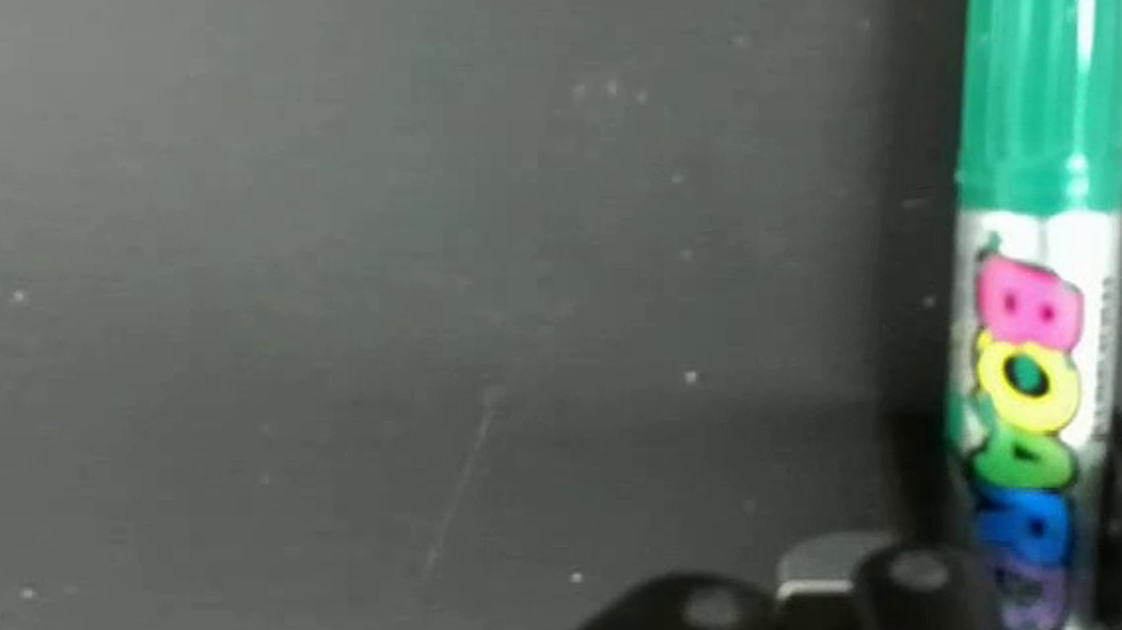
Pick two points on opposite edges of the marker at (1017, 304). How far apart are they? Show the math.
Real span ≈ 1.7 cm
Endpoints: (955, 301), (1117, 310)
Span in pixels = √((1117 - 955)² + (310 - 301)²) = 162 px
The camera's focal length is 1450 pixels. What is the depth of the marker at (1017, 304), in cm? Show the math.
Distance = focal length × real span / span in pixels = 1450 × 1.7 / 162 = 15.2 cm
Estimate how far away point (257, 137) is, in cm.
16.2
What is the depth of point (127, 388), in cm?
17.1
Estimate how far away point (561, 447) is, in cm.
17.4
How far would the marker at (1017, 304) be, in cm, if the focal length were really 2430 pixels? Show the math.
Distance = focal length × real span / span in pixels = 2430 × 1.7 / 162 = 25.5 cm
